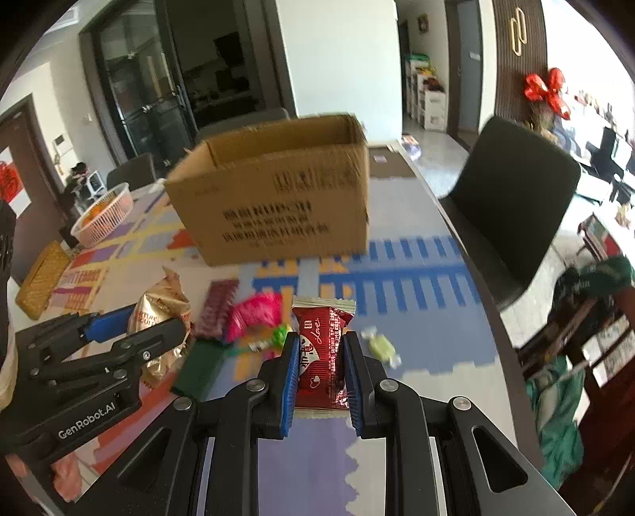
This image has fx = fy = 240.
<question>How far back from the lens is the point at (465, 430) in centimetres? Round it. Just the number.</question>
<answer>5</answer>
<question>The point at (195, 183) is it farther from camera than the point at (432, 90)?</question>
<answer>no</answer>
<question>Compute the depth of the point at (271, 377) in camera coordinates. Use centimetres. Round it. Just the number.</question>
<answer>8</answer>
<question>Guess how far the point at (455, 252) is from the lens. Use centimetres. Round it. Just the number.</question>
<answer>30</answer>
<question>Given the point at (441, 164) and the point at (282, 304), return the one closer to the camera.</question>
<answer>point at (282, 304)</answer>
